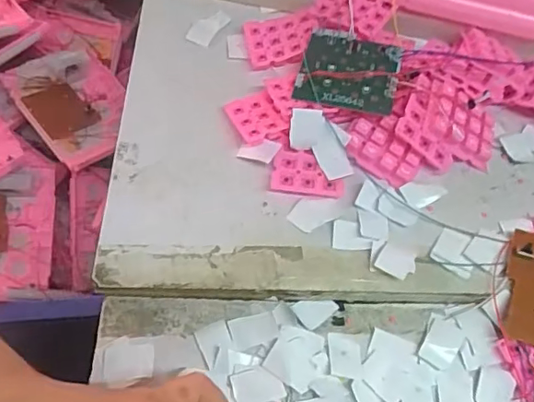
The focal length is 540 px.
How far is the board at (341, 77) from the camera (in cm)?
40.5
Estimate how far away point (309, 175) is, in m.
0.378
